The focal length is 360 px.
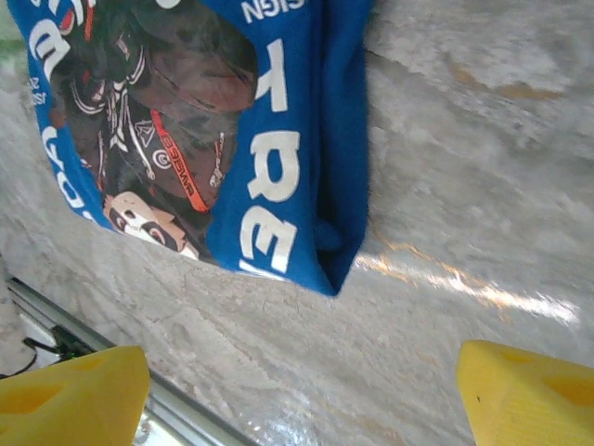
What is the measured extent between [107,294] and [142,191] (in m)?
0.253

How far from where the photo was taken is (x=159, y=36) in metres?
0.150

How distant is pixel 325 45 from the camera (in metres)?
0.138

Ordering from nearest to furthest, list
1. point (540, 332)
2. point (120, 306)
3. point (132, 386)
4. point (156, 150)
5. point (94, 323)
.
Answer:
point (132, 386) < point (540, 332) < point (156, 150) < point (120, 306) < point (94, 323)

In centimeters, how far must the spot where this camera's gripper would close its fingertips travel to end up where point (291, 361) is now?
15.4

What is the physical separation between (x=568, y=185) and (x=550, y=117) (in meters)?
0.023

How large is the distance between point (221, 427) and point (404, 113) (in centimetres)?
32.1

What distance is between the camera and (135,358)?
0.089m

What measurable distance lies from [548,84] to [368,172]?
71 mm

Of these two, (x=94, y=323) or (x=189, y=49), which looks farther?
(x=94, y=323)

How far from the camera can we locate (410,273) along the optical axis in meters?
0.165

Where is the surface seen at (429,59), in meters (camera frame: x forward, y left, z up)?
(0.132, -0.048, 0.060)

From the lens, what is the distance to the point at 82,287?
17.04 inches

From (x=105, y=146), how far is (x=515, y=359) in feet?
0.694

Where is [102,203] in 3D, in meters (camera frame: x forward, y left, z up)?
(0.223, 0.121, 0.013)

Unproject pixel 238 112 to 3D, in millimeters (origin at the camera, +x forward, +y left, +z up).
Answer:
(153, 25, 47)

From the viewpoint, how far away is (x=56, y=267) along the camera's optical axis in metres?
0.466

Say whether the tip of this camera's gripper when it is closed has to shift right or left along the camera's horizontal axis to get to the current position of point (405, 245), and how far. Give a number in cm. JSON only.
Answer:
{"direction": "right", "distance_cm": 4.7}

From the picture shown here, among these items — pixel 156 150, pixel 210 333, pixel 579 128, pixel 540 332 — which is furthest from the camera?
pixel 210 333

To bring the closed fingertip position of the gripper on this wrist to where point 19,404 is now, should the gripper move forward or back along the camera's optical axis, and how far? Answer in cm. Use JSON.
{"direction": "back", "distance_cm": 2.2}

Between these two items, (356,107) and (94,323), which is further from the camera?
(94,323)

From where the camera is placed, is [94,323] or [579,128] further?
[94,323]

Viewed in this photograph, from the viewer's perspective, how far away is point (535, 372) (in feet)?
0.237

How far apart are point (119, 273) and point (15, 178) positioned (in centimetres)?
22.8

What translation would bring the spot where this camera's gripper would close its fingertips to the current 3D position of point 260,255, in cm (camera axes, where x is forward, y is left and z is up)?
(6.7, 1.8, 2.2)

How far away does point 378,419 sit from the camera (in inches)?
8.20

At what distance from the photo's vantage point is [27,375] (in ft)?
0.243
